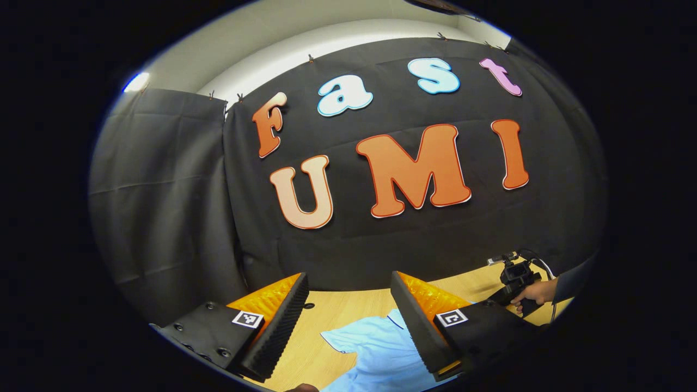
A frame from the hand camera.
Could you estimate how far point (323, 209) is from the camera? About 695 mm.
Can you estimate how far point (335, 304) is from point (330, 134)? About 798 mm.
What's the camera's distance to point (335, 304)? About 615 mm.
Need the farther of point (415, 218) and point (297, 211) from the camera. Point (297, 211).
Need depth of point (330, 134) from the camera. About 650 mm.
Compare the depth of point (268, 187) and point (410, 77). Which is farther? Point (268, 187).
